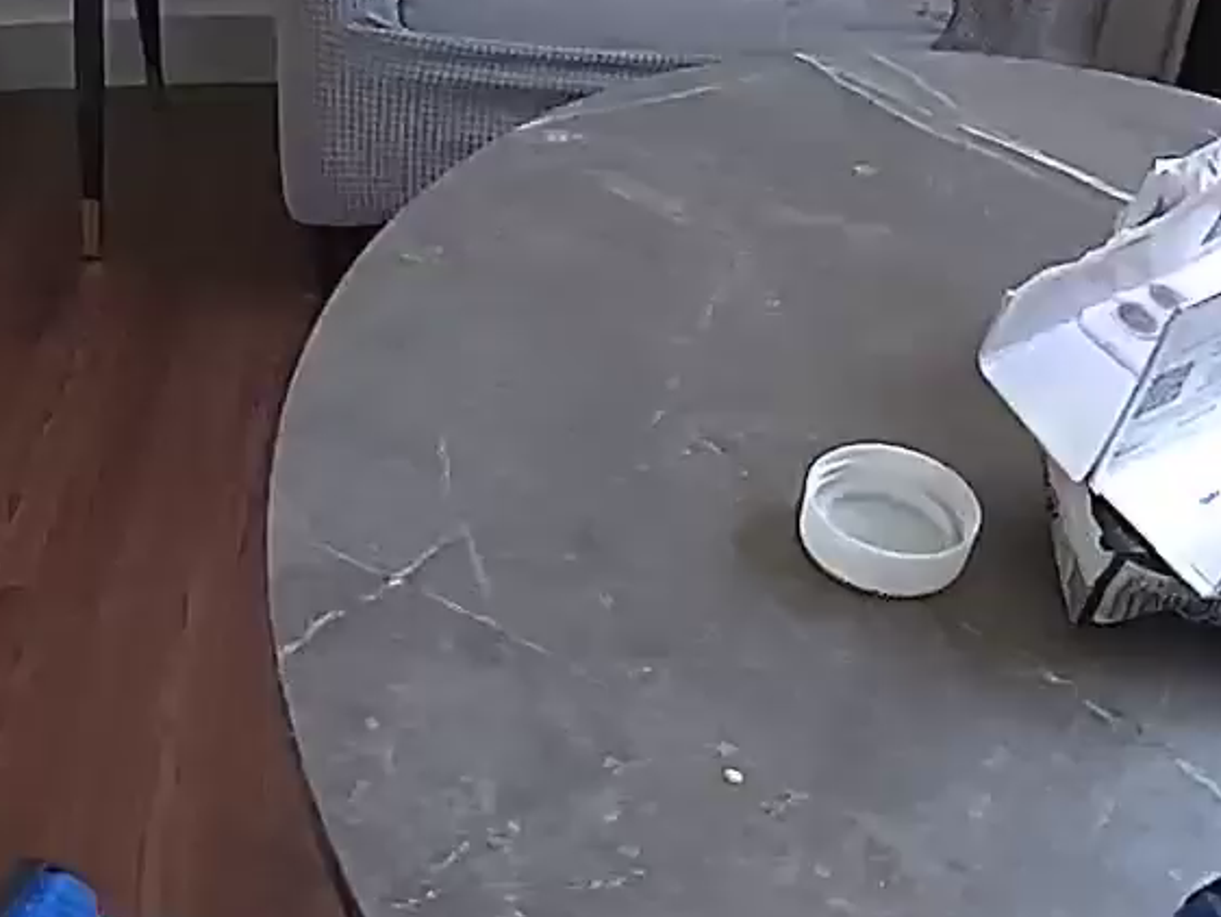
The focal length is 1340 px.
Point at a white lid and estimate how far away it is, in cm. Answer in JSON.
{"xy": [891, 522], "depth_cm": 23.7}
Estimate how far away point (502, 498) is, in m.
0.234
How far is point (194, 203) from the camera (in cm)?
138.7
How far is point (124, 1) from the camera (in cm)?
156.4
